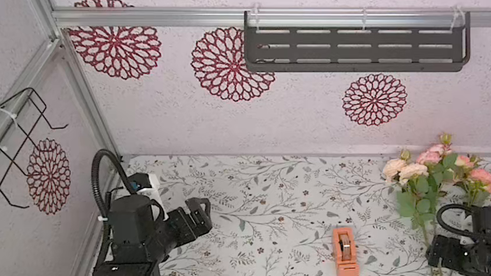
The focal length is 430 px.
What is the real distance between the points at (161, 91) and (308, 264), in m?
0.578
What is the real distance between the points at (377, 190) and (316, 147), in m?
0.227
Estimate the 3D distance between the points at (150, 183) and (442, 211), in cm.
56.2
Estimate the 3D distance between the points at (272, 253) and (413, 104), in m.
0.547
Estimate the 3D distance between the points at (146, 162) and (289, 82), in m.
0.470
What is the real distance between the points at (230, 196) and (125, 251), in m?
0.523
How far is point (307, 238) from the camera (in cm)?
106.6
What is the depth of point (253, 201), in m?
1.140
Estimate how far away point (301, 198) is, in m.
1.144
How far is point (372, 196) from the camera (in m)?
1.154
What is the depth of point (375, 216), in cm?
111.1
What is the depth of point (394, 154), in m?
1.266
